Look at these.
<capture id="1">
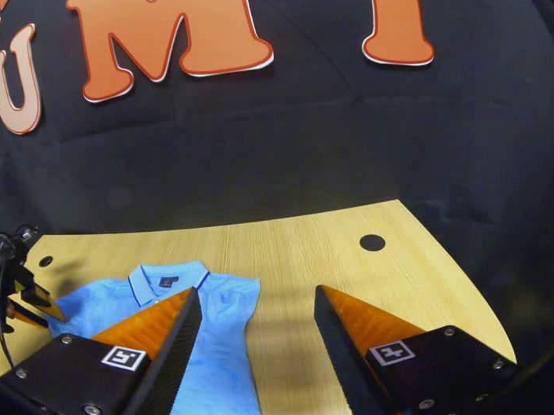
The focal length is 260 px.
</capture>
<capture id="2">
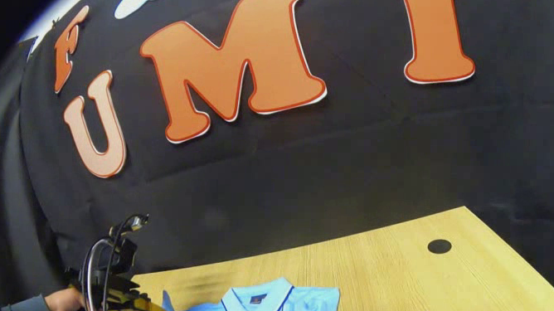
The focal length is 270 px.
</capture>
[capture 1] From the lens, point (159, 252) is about 50.7 centimetres away.
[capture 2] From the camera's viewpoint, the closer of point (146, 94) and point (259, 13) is point (259, 13).
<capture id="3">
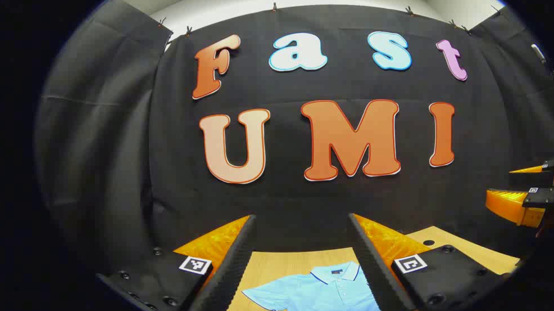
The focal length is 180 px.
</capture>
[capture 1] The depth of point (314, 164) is 48.9 centimetres.
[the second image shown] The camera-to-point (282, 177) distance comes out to 56.9 centimetres.
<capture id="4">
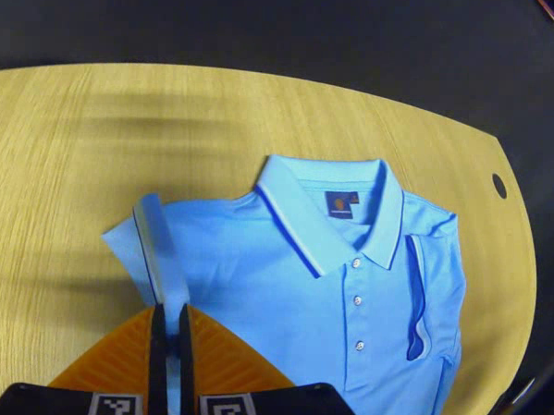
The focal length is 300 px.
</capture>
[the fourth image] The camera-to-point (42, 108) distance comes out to 22.3 centimetres.
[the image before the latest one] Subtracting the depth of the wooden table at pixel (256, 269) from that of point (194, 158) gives 16.5 centimetres.
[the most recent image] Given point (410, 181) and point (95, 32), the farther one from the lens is point (410, 181).
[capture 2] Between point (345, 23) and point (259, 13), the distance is 16.9 centimetres.
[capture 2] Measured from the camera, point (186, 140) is 56.2 centimetres away.
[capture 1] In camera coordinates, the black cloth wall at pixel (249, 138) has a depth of 43.5 centimetres.
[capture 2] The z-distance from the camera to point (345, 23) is 44.5 centimetres.
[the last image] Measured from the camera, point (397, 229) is 29.9 centimetres away.
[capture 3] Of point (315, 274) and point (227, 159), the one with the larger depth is point (227, 159).
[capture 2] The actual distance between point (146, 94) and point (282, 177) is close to 38.5 centimetres.
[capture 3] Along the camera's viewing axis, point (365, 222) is 12.1 centimetres out.
